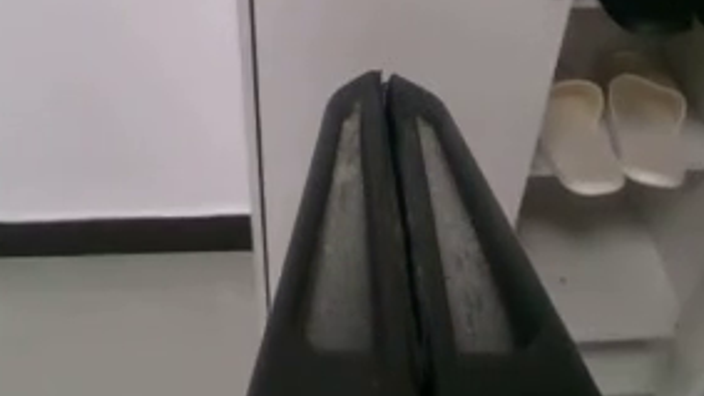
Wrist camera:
What is the distance between the camera and the spot at (687, 70)?
[A] 41.0 cm
[B] 18.8 cm
[C] 89.6 cm
[D] 195.9 cm
C

What is the depth value of the spot at (21, 51)?
[A] 47.1 cm
[B] 87.8 cm
B

What's the depth of the spot at (518, 68) in this frame?
[A] 62.3 cm
[B] 28.4 cm
A

How far back from the lens is the spot at (541, 245)?
[A] 162.9 cm
[B] 100.1 cm
[C] 61.5 cm
[D] 265.0 cm
B

Going by depth from the camera, is the spot at (570, 58) the nearer one relative to the spot at (95, 315)?
[A] No
[B] Yes
B

How far does the spot at (135, 66) lie from the point of view of this shot?
[A] 185.9 cm
[B] 63.3 cm
[C] 129.8 cm
[D] 90.6 cm
D

